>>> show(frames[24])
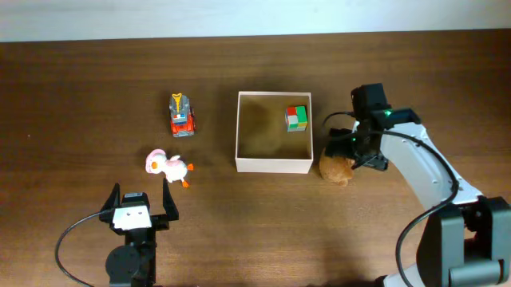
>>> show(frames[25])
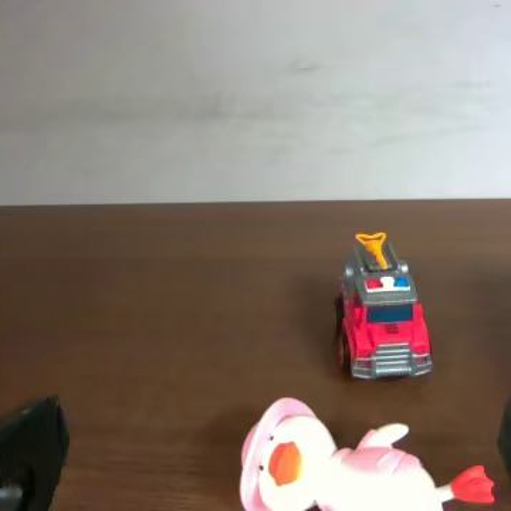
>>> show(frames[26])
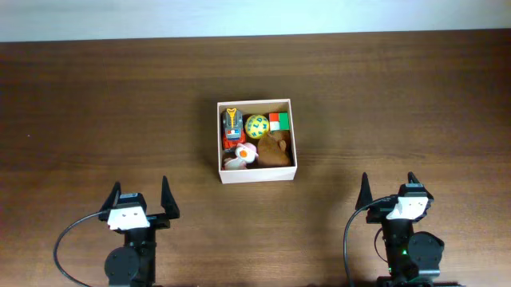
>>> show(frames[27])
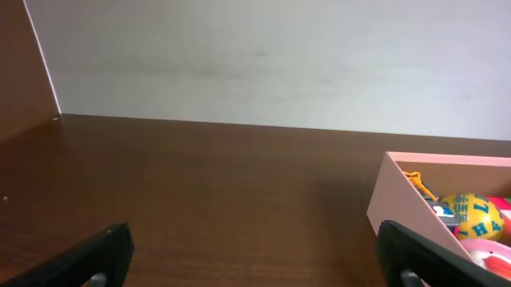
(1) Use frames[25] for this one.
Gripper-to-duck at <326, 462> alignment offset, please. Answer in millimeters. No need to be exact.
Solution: Move 21 millimeters to the right and 128 millimeters down.
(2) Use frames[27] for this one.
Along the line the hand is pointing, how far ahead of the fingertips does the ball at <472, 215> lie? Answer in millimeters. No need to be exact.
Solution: Close to 153 millimeters.
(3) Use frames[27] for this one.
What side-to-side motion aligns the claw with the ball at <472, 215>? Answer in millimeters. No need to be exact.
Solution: 244 millimeters to the right to line up with the ball at <472, 215>.
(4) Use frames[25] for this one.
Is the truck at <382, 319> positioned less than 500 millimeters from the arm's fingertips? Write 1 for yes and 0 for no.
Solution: 1
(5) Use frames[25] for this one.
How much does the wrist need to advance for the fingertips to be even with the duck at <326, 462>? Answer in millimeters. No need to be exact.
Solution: The duck at <326, 462>: 96 millimeters.
